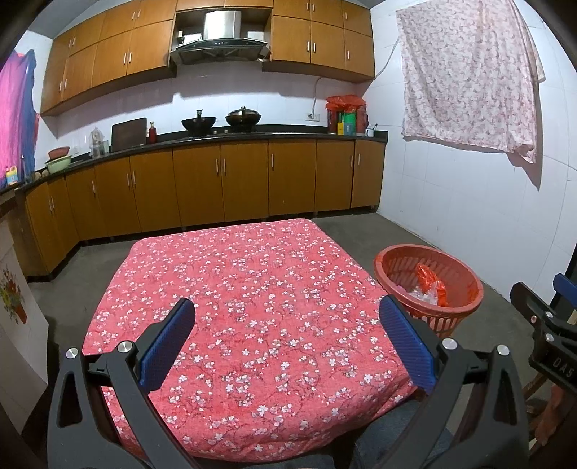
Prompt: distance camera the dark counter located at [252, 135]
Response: 1.59 metres

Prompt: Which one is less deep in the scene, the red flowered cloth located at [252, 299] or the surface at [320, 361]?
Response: the surface at [320, 361]

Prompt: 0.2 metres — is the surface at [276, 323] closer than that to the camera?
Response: no

